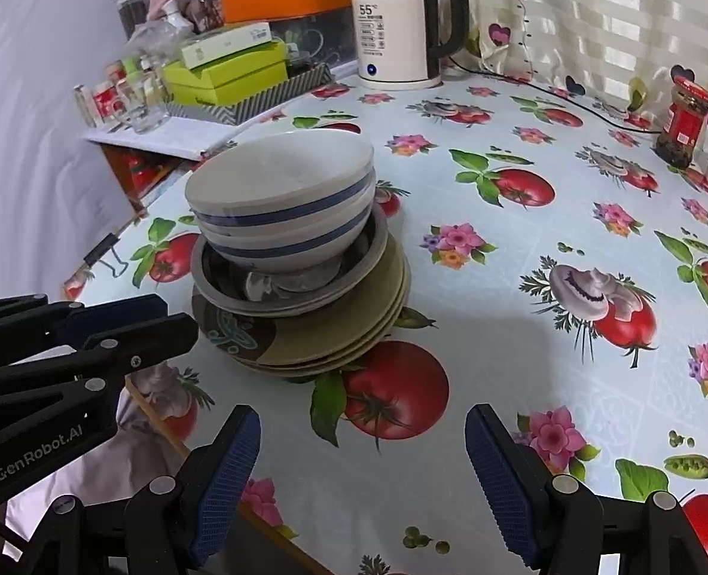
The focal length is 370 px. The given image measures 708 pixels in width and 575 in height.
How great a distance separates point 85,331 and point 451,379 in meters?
0.21

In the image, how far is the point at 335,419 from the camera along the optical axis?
8.33 inches

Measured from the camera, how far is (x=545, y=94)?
530mm

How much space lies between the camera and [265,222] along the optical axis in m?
0.17

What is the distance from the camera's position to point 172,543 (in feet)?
0.18

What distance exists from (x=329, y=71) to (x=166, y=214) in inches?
16.95

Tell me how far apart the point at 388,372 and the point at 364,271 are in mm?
69

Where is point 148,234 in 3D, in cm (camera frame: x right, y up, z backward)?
(-23.4, 6.5, -37.2)

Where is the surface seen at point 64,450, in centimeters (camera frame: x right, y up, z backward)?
(-8.0, -4.3, -7.0)

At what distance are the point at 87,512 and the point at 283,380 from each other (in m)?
0.17

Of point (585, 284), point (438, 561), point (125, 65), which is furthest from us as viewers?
point (125, 65)

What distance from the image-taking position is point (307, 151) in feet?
0.76

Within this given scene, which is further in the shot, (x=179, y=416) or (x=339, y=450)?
(x=179, y=416)

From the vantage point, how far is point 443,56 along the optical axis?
0.50m

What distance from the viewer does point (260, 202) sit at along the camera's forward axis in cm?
16.1

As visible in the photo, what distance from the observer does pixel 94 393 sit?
0.09 m

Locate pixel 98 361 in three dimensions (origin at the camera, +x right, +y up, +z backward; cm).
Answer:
(-8.7, -2.4, -10.1)

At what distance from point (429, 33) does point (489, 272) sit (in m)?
0.46

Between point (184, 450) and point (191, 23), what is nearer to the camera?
point (184, 450)

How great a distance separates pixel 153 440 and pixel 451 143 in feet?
1.91

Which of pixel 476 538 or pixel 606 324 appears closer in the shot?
pixel 476 538

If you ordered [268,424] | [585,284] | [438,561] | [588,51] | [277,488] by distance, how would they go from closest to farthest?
1. [438,561]
2. [277,488]
3. [268,424]
4. [585,284]
5. [588,51]

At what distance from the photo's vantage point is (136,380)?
24.4cm
